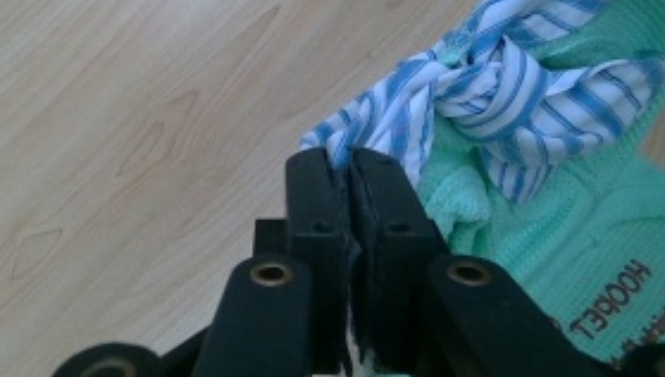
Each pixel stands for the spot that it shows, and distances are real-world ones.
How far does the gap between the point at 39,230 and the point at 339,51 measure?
0.596 ft

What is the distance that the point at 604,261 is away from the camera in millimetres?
228

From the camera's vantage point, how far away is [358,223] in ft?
0.294

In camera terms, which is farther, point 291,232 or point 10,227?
point 10,227

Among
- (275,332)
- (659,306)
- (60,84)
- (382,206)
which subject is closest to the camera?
(275,332)

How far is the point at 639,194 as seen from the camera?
0.238m

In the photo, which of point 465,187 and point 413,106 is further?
point 465,187

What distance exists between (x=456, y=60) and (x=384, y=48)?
0.181m

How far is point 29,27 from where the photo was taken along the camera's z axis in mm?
291

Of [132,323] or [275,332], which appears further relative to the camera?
[132,323]

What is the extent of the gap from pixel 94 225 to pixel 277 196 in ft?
0.301

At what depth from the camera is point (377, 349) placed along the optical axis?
8.0 centimetres

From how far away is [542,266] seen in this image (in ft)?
0.711

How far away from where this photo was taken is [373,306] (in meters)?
0.079

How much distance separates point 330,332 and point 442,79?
0.182 feet

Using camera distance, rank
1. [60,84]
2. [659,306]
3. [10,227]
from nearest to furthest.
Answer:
[659,306], [10,227], [60,84]

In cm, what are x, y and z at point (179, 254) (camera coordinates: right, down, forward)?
(-7.2, 3.1, 24.1)

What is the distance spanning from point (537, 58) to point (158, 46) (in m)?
0.223

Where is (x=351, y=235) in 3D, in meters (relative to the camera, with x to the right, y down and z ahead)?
(0.003, 0.008, 0.093)

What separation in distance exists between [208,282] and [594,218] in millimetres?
170

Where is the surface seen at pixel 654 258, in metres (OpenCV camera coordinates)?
(0.133, 0.029, 0.229)

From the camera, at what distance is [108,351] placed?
0.059m

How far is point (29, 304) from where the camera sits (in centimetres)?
23.1
